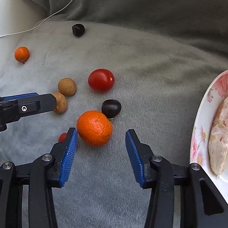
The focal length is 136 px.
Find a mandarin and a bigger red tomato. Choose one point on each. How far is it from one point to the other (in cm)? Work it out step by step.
Mandarin: pixel (94, 128), depth: about 13.3 cm
Bigger red tomato: pixel (101, 80), depth: about 16.2 cm
Gap in the image plane: about 5.2 cm
Depth gap = 16.2 - 13.3 = 2.9 cm
Distance = sqrt(gap in the image plane^2 + depth gap^2) = sqrt(5.2^2 + 2.9^2) = 6.0 cm
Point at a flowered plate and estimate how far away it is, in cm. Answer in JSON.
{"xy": [207, 99], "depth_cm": 10.6}
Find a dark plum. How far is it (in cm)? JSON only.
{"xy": [111, 108], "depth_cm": 15.3}
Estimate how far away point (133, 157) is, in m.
0.089
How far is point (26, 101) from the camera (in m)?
0.119
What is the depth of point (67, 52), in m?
0.232
